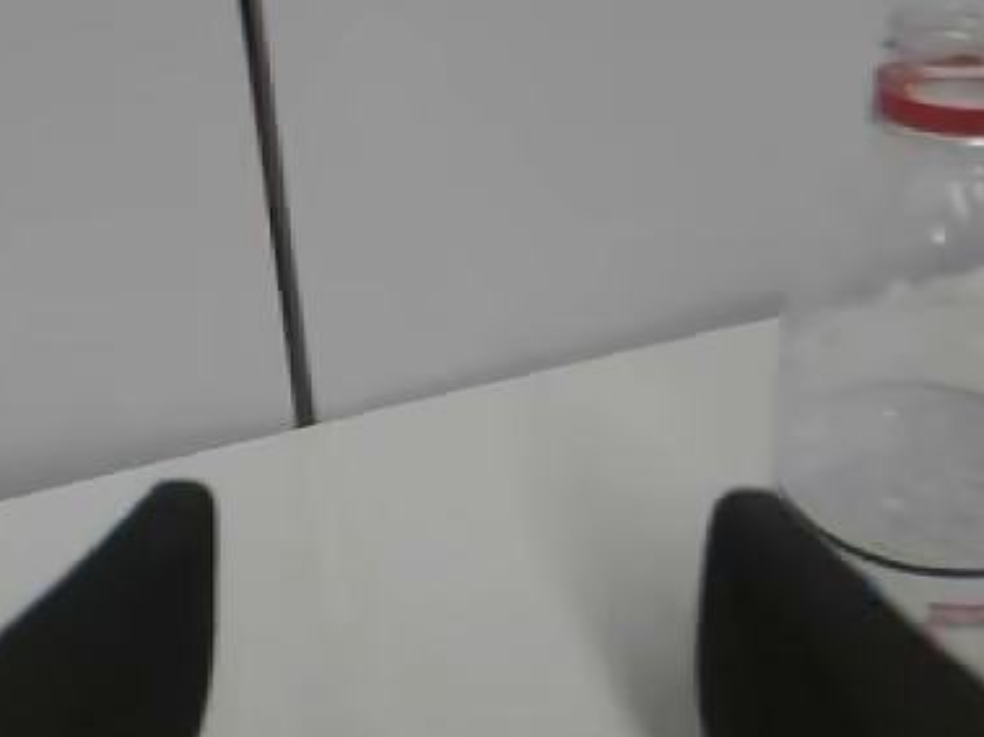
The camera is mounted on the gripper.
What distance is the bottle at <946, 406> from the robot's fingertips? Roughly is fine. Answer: 14 centimetres.
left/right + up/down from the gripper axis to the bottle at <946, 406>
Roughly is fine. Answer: Right: 9 centimetres and down: 4 centimetres.
